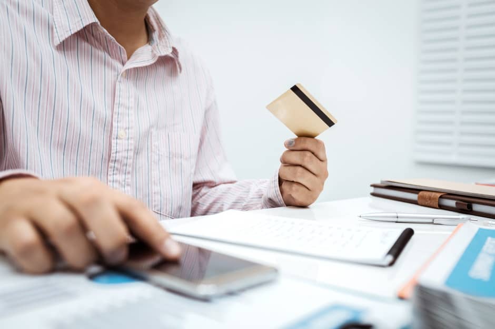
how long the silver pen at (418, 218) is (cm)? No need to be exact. It comes to about 15 centimetres.
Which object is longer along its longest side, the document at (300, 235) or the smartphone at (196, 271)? I think the document.
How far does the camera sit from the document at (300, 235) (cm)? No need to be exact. 62 centimetres from the camera.
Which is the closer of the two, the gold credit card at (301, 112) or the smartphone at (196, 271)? Looks like the smartphone.
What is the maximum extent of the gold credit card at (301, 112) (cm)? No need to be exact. I make the gold credit card at (301, 112) about 8 centimetres.
